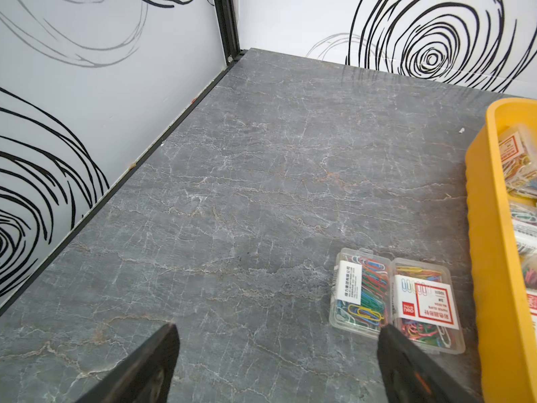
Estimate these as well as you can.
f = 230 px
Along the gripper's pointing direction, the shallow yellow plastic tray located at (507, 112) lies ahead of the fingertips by 23 centimetres.
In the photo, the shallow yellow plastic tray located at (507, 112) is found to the right of the gripper.
